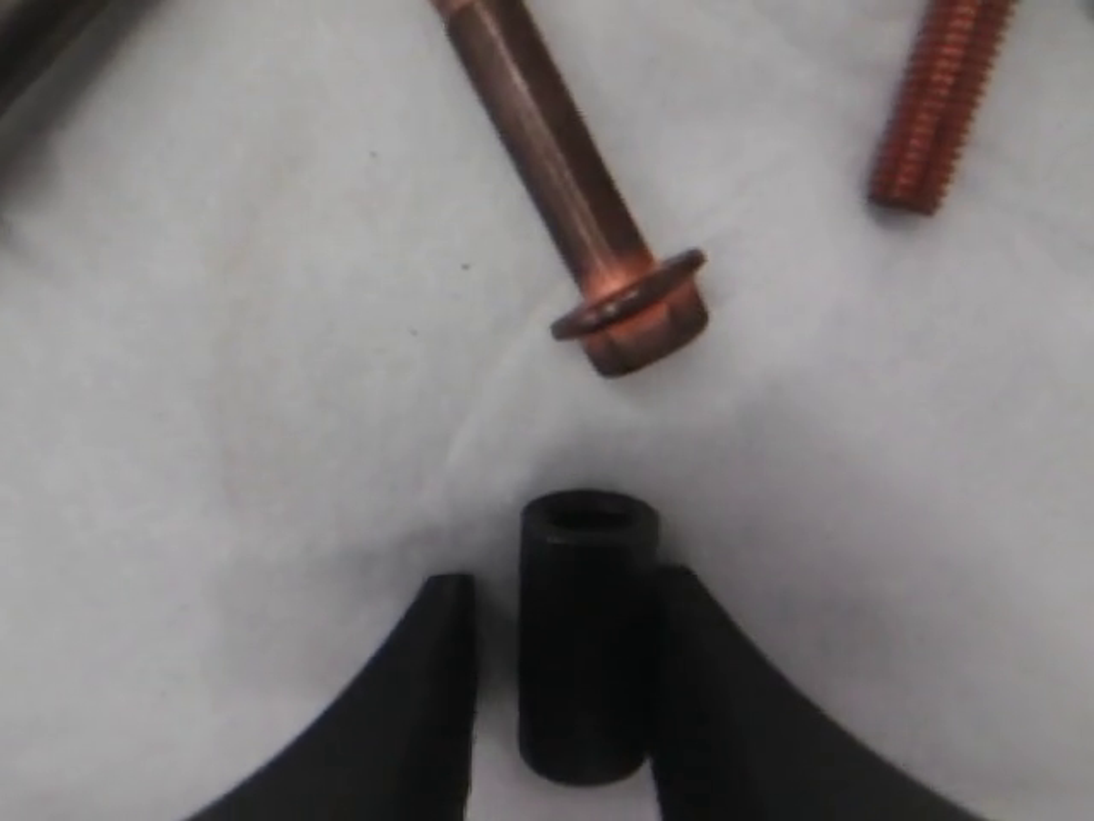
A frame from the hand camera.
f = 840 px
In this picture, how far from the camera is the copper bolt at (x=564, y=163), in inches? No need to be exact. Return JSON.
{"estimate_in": 4}
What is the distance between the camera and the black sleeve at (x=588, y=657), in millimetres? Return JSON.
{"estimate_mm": 101}
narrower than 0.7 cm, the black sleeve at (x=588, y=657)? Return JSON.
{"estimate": false}
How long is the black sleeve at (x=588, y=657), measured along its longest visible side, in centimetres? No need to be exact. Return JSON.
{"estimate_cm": 4}
